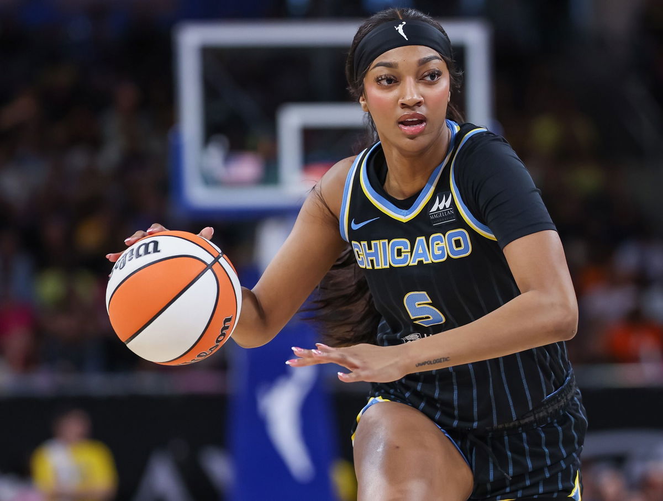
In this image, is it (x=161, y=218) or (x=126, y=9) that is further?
(x=126, y=9)

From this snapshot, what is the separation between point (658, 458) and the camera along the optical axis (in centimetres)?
1684

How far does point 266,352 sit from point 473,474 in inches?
351

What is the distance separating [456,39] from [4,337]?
5897 mm

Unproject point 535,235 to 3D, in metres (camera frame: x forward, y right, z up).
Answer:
(5.39, 0.56, 0.04)

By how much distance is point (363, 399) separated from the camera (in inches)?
684

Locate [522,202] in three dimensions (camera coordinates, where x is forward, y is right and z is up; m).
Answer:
(5.52, 0.54, 0.13)

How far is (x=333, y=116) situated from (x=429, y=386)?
31.8 ft

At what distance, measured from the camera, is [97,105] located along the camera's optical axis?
80.2 feet

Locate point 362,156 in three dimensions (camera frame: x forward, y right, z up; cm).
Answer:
(662, 11, 32)

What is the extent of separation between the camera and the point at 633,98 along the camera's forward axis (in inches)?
1071

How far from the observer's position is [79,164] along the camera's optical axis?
23062 mm

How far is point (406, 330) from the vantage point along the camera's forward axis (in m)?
6.38

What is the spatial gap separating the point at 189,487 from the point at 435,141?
11316 millimetres

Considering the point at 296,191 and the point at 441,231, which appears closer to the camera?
the point at 441,231

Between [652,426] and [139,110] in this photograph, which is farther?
[139,110]

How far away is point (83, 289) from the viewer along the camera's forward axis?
20.4 metres

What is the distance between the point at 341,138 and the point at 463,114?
8839 mm

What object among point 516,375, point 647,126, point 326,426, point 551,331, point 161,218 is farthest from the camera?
point 647,126

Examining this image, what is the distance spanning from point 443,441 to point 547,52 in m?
22.5

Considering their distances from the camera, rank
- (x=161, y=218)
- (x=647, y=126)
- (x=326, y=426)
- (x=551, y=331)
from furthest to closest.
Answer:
(x=647, y=126), (x=161, y=218), (x=326, y=426), (x=551, y=331)

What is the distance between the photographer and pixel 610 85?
2758 cm

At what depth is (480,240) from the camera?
592cm
